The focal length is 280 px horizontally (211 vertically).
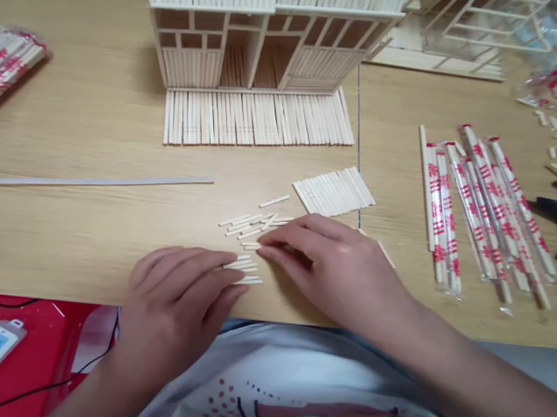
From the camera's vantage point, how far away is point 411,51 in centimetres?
39.6

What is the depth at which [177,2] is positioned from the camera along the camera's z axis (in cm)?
18.1

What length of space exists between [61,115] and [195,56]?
0.558ft

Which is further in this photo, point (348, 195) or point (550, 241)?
point (550, 241)

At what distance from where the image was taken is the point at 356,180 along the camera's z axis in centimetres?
32.3

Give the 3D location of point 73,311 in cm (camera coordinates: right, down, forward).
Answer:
(-35.1, 23.9, 43.2)

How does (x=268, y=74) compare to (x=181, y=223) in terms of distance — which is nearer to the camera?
(x=181, y=223)

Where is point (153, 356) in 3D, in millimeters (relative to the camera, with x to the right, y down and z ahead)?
(-87, 136, 189)

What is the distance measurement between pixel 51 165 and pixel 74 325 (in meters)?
0.39

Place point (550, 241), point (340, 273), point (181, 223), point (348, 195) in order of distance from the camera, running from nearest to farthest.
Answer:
point (340, 273)
point (181, 223)
point (348, 195)
point (550, 241)

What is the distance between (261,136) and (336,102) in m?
0.11

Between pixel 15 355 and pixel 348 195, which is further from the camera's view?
pixel 15 355

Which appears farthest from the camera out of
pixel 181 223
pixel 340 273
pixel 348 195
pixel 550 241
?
pixel 550 241

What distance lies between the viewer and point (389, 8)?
0.23 metres

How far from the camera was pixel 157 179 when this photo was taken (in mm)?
265

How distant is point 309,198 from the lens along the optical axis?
0.30 meters

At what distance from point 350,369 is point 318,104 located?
37.1cm

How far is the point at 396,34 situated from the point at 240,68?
0.23 m

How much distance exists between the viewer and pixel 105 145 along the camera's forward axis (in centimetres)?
25.7

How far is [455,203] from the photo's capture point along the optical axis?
0.36 meters

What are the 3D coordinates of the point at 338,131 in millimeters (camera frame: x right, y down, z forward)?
(65, -118, 333)

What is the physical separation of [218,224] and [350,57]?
0.25m

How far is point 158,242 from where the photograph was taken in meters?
0.25
